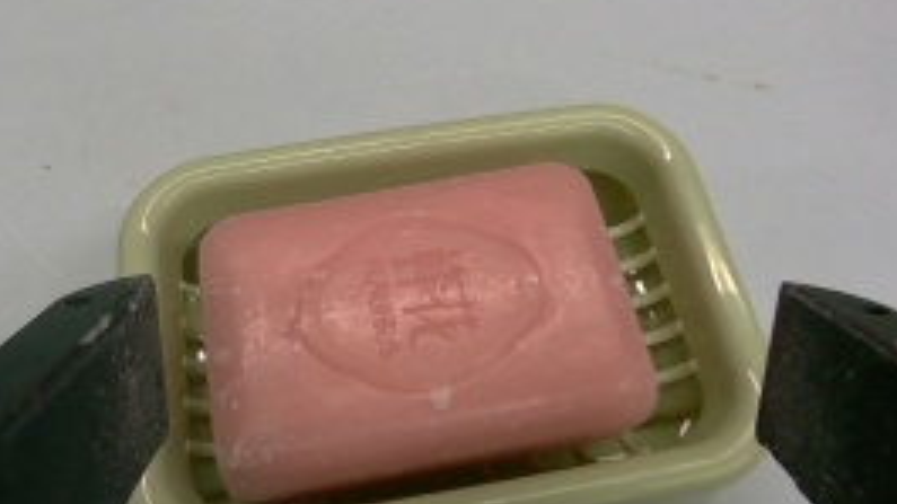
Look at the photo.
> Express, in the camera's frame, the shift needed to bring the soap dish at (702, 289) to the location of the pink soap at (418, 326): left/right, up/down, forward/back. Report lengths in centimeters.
5.7 centimetres to the left, 0.6 centimetres down and 1.9 centimetres back
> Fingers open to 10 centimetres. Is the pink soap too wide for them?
no
